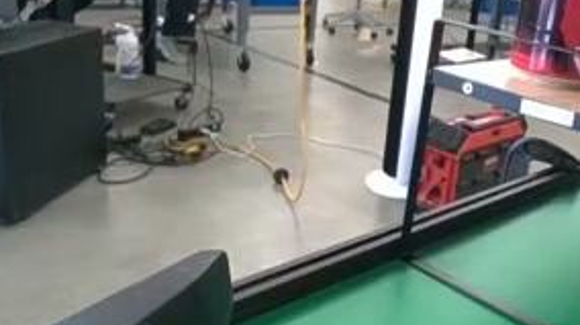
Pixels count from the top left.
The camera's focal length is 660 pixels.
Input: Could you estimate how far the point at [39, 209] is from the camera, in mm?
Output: 2263
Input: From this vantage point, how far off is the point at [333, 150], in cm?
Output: 293.6
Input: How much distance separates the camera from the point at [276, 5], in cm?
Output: 440.4
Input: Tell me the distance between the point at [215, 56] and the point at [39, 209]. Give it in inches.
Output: 78.1
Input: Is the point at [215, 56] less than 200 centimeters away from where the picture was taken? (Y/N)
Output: N
